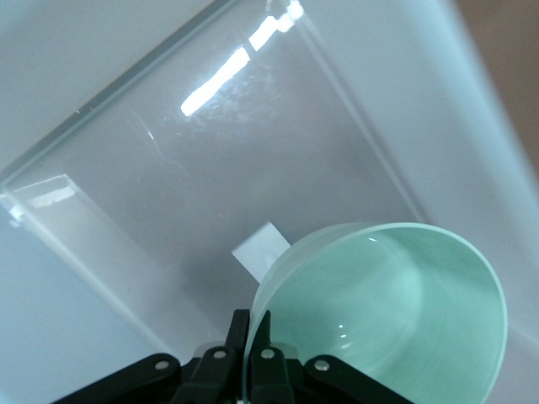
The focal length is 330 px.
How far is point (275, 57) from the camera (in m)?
0.190
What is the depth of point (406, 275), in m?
0.188
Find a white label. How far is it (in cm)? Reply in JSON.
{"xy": [262, 249], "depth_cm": 22.1}
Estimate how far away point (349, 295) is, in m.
0.191
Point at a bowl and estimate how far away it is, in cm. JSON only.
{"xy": [397, 320], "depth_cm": 19.0}
